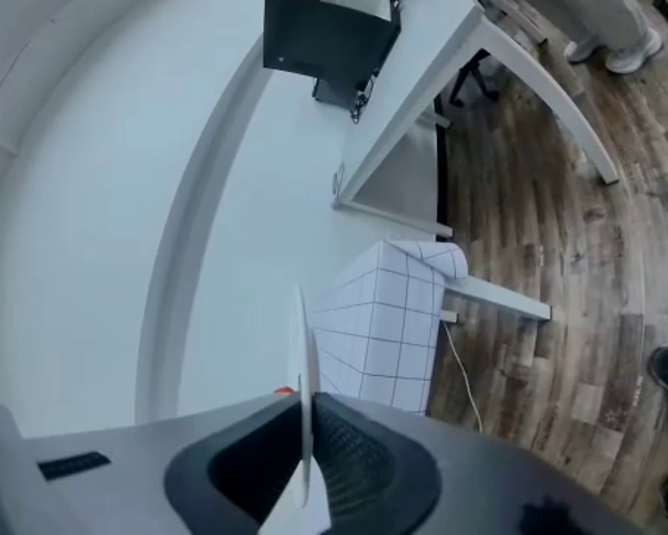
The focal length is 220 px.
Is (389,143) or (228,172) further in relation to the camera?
(228,172)

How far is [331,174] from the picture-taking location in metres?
1.089

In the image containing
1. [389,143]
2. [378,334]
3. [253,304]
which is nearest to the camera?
[378,334]

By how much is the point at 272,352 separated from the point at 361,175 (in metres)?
0.818

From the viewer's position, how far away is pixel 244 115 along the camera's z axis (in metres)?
1.007

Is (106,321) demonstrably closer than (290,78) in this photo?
Yes

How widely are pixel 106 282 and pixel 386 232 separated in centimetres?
133.0

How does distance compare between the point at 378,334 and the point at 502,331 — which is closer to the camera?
the point at 378,334

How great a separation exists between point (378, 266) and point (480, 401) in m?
0.783

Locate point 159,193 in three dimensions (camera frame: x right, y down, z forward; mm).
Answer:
(-760, -343, 789)

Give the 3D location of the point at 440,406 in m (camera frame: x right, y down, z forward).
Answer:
(0.504, 0.628, 0.873)

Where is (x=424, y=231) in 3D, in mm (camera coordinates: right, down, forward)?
(480, -193, 1145)

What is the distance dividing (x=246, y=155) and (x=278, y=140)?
0.613 ft

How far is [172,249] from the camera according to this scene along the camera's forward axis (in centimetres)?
82.3

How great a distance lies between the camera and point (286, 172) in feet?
3.368

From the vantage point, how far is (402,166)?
1.176 m

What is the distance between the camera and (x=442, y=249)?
0.415m

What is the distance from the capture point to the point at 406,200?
3.757 ft

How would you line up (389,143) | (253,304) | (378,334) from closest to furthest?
(378,334) < (389,143) < (253,304)

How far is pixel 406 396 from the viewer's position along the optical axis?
381mm

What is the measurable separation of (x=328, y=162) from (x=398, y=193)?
393 millimetres

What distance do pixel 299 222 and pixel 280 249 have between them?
0.506ft

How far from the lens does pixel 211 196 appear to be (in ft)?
2.987
